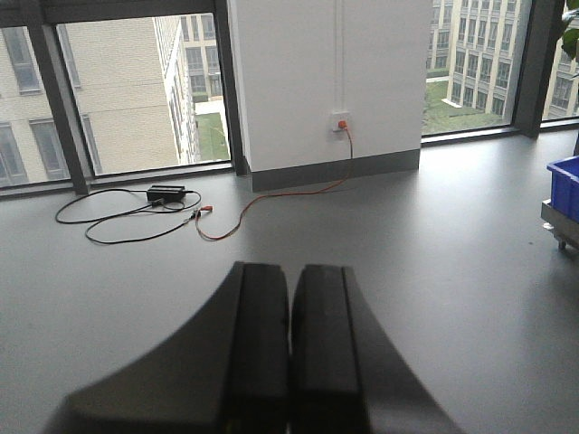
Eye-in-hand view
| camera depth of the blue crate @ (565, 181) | 1.39 meters. |
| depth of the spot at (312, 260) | 1.70 meters. |
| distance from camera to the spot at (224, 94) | 2.36 meters. |
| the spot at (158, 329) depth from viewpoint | 1.42 meters. |
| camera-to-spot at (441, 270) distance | 1.58 meters. |
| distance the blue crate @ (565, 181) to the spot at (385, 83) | 1.02 meters. |
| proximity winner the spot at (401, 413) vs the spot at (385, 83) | The spot at (401, 413). |
